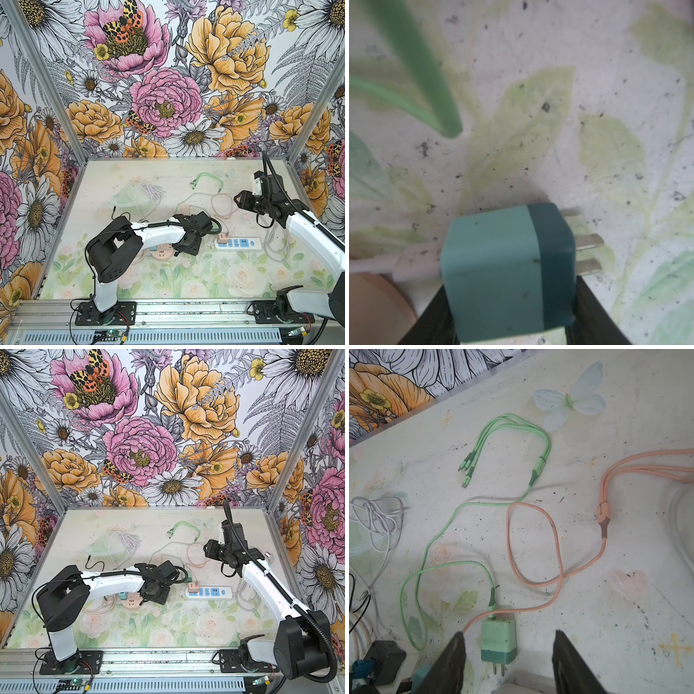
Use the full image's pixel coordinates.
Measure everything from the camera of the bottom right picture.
Measured against the claw, the light green plug near <497, 638> lies left.
Only counting the approach direction, the light green plug near <497, 638> is forward of the fingertip plane by 98 millimetres.
